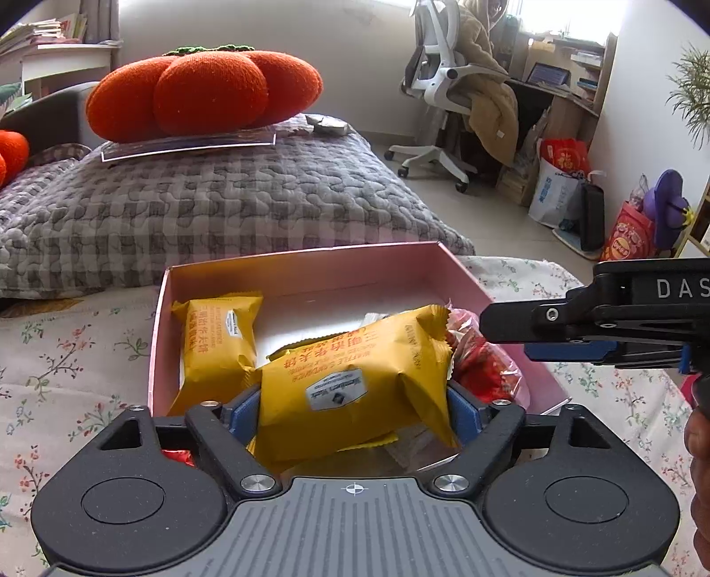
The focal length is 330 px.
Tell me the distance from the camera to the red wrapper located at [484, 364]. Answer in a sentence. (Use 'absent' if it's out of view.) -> The depth of the red wrapper located at [484, 364] is 18.8 cm.
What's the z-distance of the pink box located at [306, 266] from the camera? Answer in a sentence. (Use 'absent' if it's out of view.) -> Seen from the camera, the pink box located at [306, 266] lies at a depth of 27.5 cm.
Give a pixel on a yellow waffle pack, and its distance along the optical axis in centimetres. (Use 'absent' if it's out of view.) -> [355, 382], 11.7 cm
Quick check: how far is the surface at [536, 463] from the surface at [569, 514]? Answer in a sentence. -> In the real scene, the surface at [536, 463] and the surface at [569, 514] are separated by 1.8 cm, point to point.
